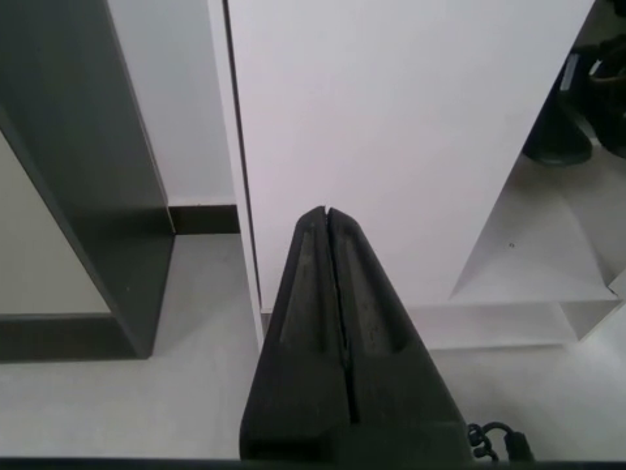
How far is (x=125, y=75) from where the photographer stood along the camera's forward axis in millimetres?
513

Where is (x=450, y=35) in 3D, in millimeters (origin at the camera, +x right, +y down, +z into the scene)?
(85, -123, 269)

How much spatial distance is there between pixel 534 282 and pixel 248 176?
0.387 m

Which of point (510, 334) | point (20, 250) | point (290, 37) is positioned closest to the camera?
point (290, 37)

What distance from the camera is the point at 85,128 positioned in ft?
1.346

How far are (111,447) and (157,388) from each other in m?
0.083

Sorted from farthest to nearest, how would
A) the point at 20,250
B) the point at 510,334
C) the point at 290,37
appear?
the point at 510,334 → the point at 20,250 → the point at 290,37

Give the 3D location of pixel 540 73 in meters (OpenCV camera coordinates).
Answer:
(0.154, -0.109, 0.296)

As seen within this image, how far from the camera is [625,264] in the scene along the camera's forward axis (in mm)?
504

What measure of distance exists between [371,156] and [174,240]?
45.9 centimetres

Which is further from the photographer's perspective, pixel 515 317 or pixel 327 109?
pixel 515 317

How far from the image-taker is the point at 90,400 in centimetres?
53.1

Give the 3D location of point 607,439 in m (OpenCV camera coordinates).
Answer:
(0.368, 0.256, 0.545)

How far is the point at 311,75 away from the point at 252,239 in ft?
0.567

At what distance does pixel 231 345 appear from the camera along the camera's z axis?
1.930 ft

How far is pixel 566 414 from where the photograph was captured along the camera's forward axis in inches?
22.05

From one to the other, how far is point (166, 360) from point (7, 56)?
0.406 meters

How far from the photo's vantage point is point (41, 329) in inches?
22.38

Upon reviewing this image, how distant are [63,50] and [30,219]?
155 mm

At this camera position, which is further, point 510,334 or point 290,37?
point 510,334

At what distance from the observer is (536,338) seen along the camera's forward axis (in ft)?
1.953

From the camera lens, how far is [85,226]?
40.4 cm
